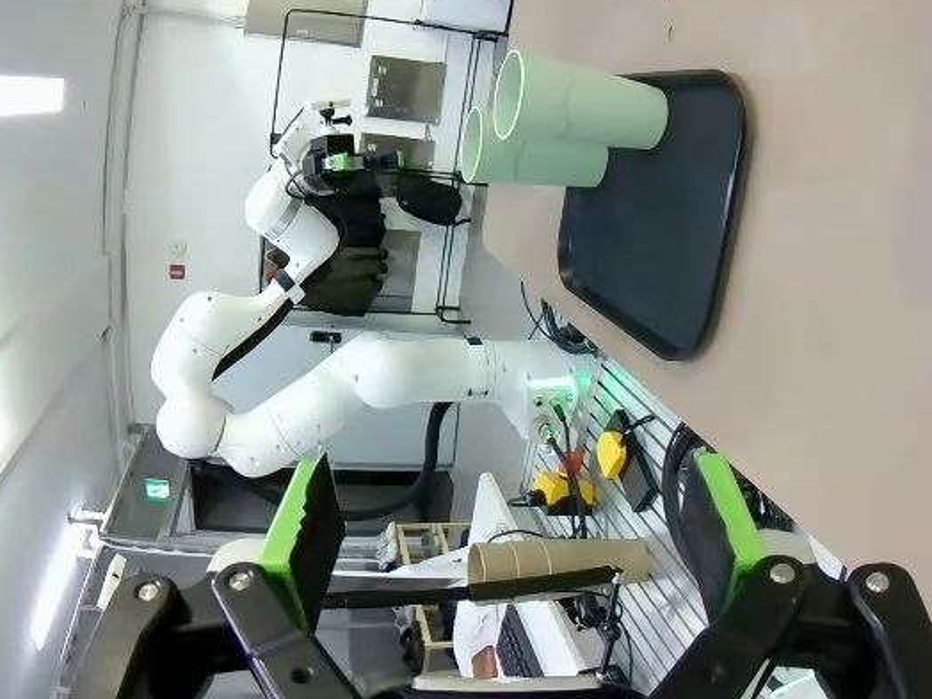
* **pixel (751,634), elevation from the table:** 27.4 centimetres
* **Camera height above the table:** 33.7 centimetres
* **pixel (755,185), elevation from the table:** 0.0 centimetres
